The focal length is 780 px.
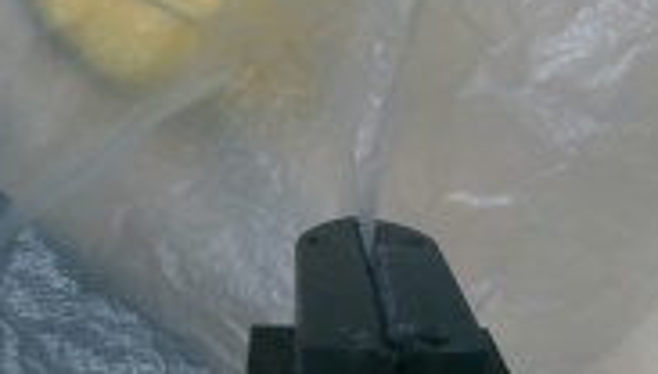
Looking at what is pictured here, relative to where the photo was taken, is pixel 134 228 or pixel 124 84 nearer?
pixel 134 228

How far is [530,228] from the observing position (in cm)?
22.1

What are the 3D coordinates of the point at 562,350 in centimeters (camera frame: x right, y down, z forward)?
(6.1, 4.3, 20.5)

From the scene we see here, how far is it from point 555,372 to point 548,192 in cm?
5.1

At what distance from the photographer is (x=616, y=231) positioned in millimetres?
218

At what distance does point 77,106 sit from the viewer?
0.859 ft

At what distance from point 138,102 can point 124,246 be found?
0.05 meters

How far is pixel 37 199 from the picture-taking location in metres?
0.24

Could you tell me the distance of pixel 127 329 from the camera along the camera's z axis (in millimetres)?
222

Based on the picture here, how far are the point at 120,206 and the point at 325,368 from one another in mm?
172

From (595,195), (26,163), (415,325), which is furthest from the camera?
(26,163)

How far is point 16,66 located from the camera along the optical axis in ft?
0.90

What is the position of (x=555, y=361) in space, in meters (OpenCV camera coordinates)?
(0.059, 0.046, 0.204)

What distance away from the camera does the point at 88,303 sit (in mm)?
227

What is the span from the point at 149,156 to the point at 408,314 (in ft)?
0.57

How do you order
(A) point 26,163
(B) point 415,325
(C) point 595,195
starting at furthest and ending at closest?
(A) point 26,163 > (C) point 595,195 > (B) point 415,325

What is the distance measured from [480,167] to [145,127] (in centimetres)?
10.6

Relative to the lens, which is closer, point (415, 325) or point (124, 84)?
point (415, 325)

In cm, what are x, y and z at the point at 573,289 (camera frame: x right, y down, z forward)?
(6.5, 2.8, 21.2)

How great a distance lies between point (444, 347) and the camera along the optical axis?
0.08 m

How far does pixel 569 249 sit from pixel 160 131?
13.0 cm

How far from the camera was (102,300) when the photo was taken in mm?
227
